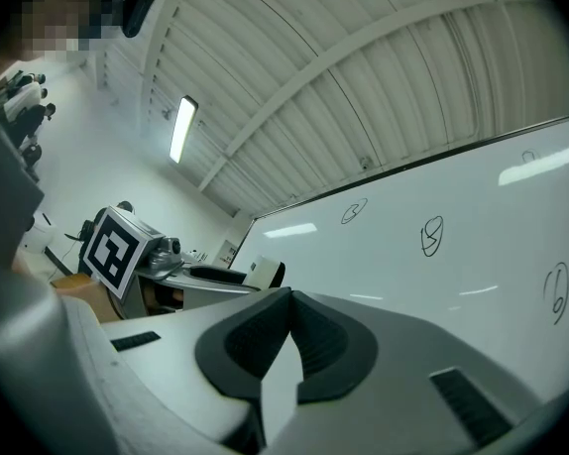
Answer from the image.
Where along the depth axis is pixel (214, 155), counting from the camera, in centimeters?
roughly 197.2cm

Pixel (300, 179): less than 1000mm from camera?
no

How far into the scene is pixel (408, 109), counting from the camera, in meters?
roughly 0.766m

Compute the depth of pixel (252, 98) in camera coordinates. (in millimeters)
roughly 1153mm

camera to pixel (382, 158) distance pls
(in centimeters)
roughly 121.8cm

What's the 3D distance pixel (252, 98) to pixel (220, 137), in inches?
roughly 28.7in

